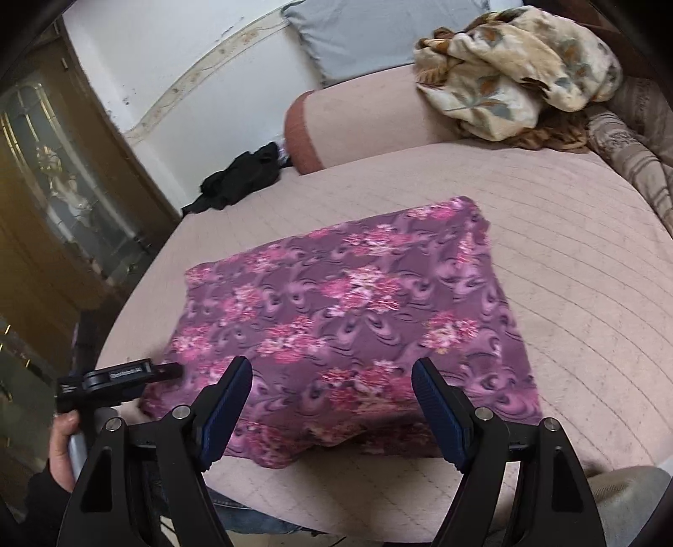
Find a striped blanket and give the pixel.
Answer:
(631, 160)

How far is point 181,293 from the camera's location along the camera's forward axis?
18.34 inches

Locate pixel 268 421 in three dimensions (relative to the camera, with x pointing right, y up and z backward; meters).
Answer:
(-0.052, -0.106, -0.182)

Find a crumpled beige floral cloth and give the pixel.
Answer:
[517,67]

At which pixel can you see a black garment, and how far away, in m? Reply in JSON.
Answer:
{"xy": [244, 177], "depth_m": 0.648}

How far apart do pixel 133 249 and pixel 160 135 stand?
23.00 inches

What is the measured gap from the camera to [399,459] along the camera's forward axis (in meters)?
0.157

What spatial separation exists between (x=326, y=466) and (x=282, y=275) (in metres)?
0.212

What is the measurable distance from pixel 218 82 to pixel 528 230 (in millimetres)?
1081

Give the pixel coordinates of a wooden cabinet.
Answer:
[50, 210]

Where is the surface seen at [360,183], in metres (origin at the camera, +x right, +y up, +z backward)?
(0.054, 0.212, -0.486)

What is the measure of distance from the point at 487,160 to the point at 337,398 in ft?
1.533

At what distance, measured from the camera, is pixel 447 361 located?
0.562ft

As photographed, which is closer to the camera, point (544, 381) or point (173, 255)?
point (544, 381)

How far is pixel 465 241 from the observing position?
0.233 m

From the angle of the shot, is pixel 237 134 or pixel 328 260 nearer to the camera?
pixel 328 260

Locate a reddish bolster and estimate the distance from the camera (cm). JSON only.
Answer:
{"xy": [303, 130], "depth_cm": 60.2}

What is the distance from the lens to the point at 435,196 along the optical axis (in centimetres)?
35.7

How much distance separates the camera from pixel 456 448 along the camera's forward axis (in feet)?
0.203

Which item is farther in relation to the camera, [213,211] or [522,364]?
[213,211]

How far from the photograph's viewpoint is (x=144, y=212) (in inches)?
41.02

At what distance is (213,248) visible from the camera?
0.537 metres
